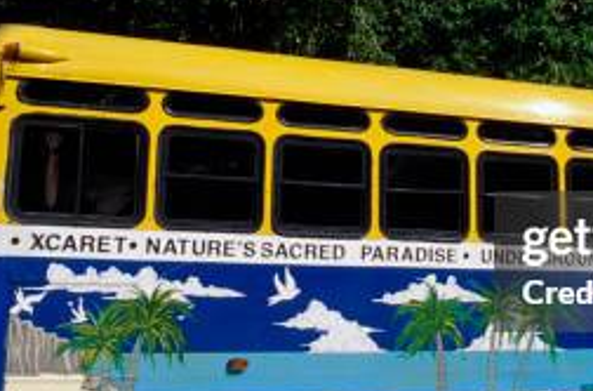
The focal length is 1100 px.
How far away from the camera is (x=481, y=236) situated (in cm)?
755

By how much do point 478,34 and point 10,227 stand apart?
8.41 meters

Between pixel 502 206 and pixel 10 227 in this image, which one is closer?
pixel 10 227

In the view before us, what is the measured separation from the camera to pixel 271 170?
698 centimetres

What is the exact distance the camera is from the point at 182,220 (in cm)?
677

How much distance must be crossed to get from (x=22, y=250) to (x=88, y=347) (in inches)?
26.8

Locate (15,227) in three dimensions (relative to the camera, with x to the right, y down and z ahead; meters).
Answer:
(-1.60, 0.17, 6.43)

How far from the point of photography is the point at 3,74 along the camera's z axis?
254 inches

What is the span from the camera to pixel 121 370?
661cm

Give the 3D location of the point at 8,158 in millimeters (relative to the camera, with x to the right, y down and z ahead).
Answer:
(-1652, -216, 6421)

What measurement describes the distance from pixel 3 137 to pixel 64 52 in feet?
2.01

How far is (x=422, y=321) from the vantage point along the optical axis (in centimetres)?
738

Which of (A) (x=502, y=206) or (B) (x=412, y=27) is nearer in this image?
(A) (x=502, y=206)

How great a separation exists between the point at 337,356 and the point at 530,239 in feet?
5.44

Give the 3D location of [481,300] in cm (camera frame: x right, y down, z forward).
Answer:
(127, 72, 755)

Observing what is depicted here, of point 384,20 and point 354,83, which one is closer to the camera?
point 354,83

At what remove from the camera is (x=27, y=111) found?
6.47m

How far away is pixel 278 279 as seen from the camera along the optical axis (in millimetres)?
6980

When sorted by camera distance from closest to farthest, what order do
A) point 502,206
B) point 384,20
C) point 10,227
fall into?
point 10,227 → point 502,206 → point 384,20

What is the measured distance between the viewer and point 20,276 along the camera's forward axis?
6.44 meters

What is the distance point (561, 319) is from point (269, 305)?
2.23 metres

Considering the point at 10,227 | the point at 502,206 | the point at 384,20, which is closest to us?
the point at 10,227

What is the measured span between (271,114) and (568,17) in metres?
8.69
